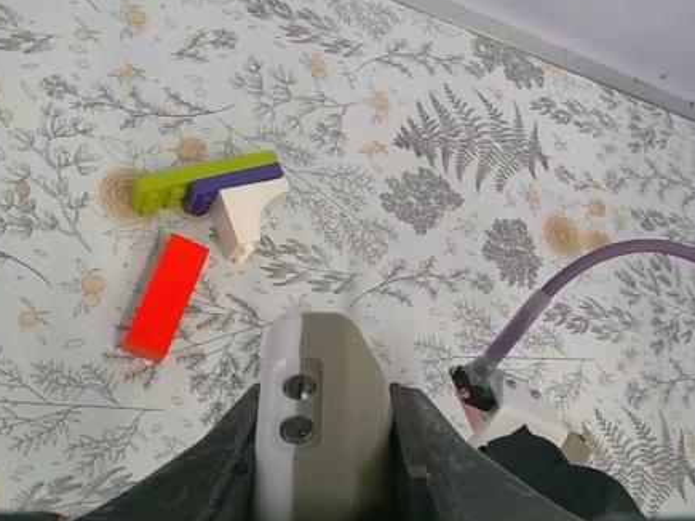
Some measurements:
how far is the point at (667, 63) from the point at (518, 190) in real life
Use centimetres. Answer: 25.7 centimetres.
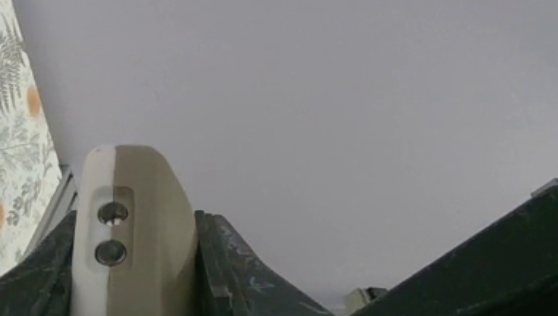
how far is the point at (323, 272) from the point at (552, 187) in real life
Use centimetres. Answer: 77.6 centimetres.
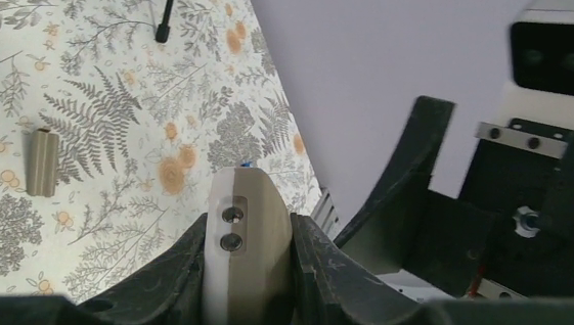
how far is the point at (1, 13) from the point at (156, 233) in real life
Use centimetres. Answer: 25.7 centimetres.
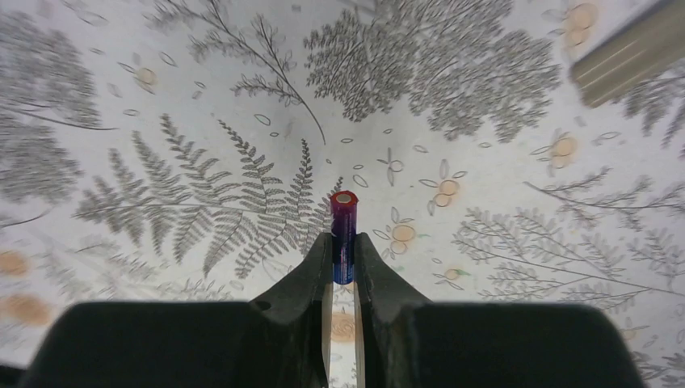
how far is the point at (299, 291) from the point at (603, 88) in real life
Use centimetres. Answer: 17.1 centimetres.
